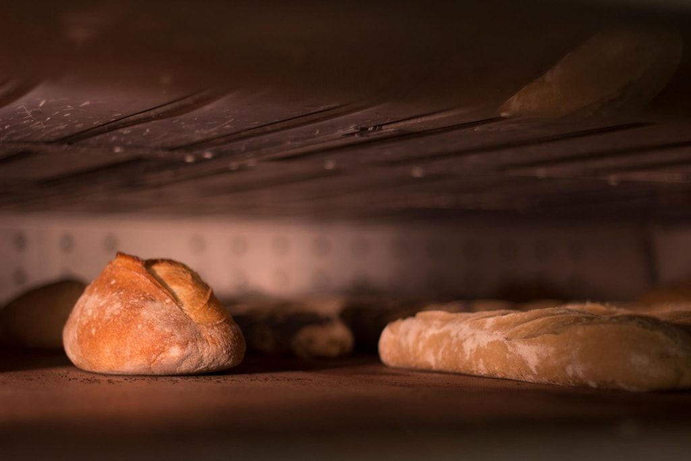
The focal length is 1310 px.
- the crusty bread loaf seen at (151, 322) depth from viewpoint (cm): 128
